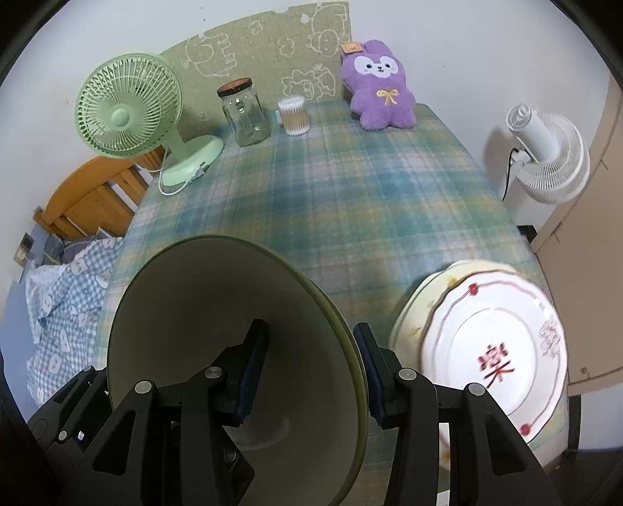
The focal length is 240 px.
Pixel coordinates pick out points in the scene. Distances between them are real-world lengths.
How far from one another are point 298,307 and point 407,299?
7.64 inches

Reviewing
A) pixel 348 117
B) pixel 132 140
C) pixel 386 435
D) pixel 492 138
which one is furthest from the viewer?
pixel 492 138

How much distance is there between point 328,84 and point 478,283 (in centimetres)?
52.4

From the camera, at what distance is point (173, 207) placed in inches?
15.55

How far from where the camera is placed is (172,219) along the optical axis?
1.239ft

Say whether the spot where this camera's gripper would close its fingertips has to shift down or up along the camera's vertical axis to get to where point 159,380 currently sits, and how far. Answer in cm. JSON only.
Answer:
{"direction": "down", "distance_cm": 2.8}

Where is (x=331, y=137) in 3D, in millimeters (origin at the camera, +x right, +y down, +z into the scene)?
(42, -247, 411)

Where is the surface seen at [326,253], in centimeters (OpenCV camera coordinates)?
(1.9, -1.5, 28.7)

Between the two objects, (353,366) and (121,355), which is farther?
(121,355)

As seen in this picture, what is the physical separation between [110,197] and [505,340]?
3.532ft

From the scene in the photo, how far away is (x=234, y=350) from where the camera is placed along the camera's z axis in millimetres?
89

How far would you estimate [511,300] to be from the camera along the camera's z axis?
0.576 feet

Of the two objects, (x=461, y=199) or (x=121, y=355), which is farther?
(x=461, y=199)

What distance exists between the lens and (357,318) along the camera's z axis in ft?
0.79

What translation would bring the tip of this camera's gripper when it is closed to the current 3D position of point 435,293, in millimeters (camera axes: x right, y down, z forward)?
(113, -12, 67)

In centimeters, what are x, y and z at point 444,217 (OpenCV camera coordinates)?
(18.2, -6.6, 28.2)

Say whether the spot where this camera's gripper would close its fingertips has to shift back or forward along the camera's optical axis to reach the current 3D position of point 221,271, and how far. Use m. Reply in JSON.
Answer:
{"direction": "back", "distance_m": 0.030}

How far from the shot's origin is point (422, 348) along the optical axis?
0.565ft

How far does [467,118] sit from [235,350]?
77.0cm

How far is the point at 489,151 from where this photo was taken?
1.843ft

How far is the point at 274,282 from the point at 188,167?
46.9cm

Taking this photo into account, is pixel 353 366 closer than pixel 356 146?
Yes

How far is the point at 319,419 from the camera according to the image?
9.4cm

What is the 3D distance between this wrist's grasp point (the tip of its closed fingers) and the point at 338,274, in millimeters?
147

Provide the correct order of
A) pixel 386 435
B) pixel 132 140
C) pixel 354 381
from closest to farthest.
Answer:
pixel 354 381 → pixel 386 435 → pixel 132 140

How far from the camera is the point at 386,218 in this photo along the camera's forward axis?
0.974ft

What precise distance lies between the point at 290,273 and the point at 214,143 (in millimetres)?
519
